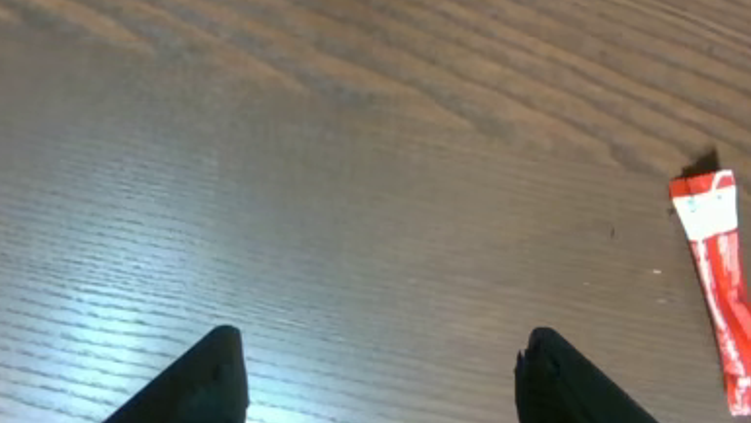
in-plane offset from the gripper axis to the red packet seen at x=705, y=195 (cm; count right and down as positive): 18.1, 11.0
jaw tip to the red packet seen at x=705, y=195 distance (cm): 31.2
